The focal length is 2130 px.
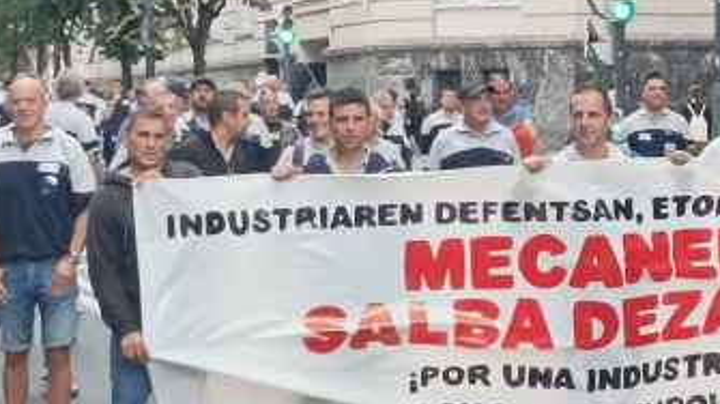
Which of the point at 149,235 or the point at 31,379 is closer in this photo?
the point at 149,235

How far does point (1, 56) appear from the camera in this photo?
5508 cm

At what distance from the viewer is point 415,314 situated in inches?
350

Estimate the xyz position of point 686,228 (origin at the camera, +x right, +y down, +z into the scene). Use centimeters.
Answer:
(139, 11, 903)

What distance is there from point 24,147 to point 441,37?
29119 millimetres

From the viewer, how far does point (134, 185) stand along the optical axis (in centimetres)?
876

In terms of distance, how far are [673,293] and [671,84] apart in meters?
28.6

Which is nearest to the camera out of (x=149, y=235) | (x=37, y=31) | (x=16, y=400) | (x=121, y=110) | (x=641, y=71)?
(x=149, y=235)

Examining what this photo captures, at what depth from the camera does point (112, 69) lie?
6947 cm

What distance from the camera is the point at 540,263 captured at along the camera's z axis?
895 centimetres

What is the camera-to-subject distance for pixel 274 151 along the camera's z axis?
14.0m

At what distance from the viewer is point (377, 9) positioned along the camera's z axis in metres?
40.1

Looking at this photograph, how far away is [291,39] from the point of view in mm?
37070

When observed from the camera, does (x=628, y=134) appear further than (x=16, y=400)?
Yes

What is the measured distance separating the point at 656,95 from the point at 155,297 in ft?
22.4

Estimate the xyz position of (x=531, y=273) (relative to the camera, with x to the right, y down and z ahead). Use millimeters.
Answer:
(720, 302, 8935)

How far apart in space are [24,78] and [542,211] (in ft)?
9.35

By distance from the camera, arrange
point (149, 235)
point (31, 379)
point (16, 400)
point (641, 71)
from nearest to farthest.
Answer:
point (149, 235)
point (16, 400)
point (31, 379)
point (641, 71)

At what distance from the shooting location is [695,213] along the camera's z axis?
9047 millimetres

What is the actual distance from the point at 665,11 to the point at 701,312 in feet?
96.6

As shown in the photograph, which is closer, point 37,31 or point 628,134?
point 628,134

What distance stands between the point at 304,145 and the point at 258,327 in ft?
5.43

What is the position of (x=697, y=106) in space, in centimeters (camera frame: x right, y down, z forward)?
(530, -150, 3338)
